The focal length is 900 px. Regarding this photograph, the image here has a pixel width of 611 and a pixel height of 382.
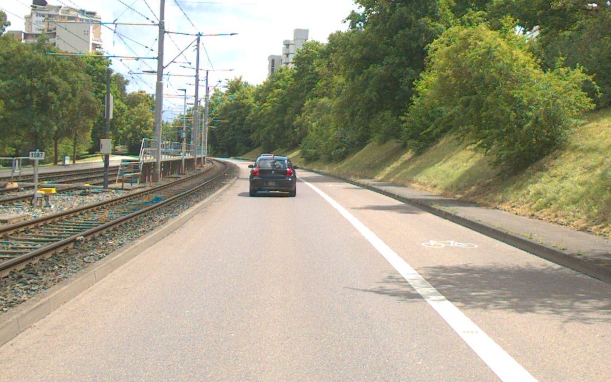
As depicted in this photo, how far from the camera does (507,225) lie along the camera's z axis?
59.6 feet

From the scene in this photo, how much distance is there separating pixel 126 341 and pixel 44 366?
1.07m

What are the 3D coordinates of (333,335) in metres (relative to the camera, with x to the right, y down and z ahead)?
(0.25, 1.20, 7.87)

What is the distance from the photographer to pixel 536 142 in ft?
87.4

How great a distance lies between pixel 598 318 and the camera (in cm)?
873

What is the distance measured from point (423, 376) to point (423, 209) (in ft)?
63.8

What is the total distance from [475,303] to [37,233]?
9938 mm

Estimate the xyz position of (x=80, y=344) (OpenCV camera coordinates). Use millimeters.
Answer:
(-1807, 1169, 7312)

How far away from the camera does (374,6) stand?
56157 millimetres

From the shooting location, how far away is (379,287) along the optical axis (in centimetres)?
1077

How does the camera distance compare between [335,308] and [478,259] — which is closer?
[335,308]

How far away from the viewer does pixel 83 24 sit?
4457 cm

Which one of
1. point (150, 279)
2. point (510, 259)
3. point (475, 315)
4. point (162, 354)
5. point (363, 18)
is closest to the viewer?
point (162, 354)

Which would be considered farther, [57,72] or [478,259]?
[57,72]

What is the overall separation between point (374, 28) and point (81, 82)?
26.7 metres

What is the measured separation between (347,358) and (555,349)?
5.71 feet

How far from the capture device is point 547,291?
10496 mm

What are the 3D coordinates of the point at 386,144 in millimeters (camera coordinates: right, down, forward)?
(6182, -3427, 68650)

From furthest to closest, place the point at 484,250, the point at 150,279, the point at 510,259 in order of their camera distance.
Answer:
the point at 484,250, the point at 510,259, the point at 150,279

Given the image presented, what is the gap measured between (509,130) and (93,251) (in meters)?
16.5

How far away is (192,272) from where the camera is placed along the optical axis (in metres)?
11.8

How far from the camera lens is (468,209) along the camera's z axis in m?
23.0

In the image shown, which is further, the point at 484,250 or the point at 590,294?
the point at 484,250
